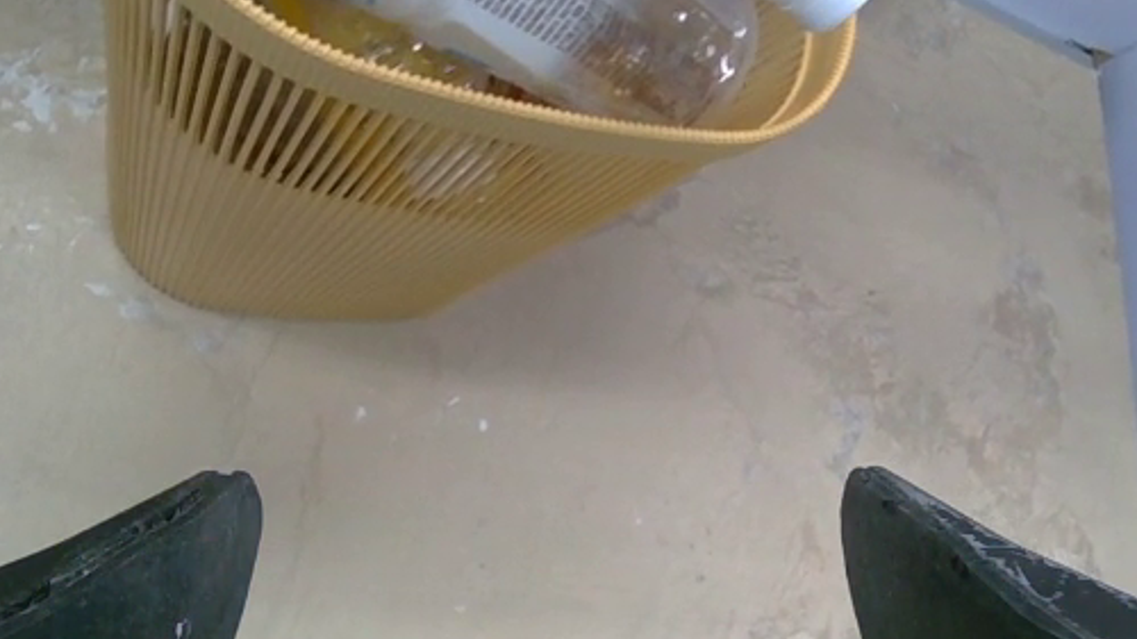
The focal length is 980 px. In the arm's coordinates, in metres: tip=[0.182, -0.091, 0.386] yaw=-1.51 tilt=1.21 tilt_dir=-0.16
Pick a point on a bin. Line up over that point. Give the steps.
Bin: at (337, 187)
Where the gripper would land: (188, 590)
Offset right in the image ≈ 0.005 m
Offset up in the image ≈ 0.124 m
Image right, in the arm's axes = (cos(yaw), sin(yaw)) = (cos(-1.51), sin(-1.51)) = (0.061, -0.998)
Image up, in the arm's axes = (-sin(yaw), cos(yaw)) = (0.998, 0.061)
Move = offset right × image right + offset up × image up = 0.005 × (0.061, -0.998) + 0.124 × (0.998, 0.061) = (0.124, 0.003) m
Target = tip + move = (0.182, -0.091) + (0.124, 0.003) = (0.306, -0.088) m
Length of the move = √(0.124² + 0.003²) = 0.124 m
Lined up already (within 0.02 m)? 0.124 ≥ 0.02, so no
